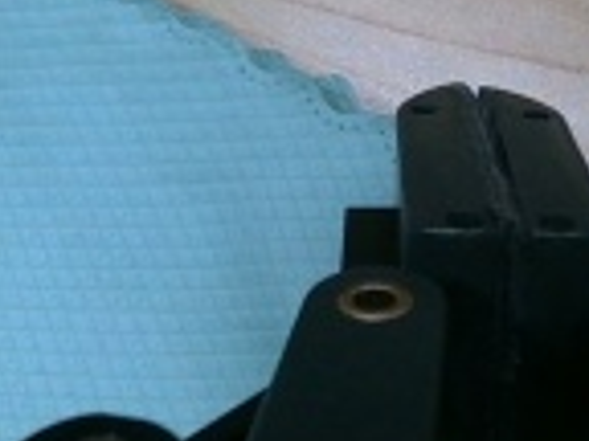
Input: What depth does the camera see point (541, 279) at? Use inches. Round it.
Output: Around 3 in
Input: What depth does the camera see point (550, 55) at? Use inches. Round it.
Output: Around 5 in
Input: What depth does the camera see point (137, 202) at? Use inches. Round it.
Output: Around 5 in
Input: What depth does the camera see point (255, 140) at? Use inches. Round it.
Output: Around 5 in
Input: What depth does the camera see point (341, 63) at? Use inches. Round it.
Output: Around 6 in
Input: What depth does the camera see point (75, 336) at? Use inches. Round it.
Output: Around 5 in
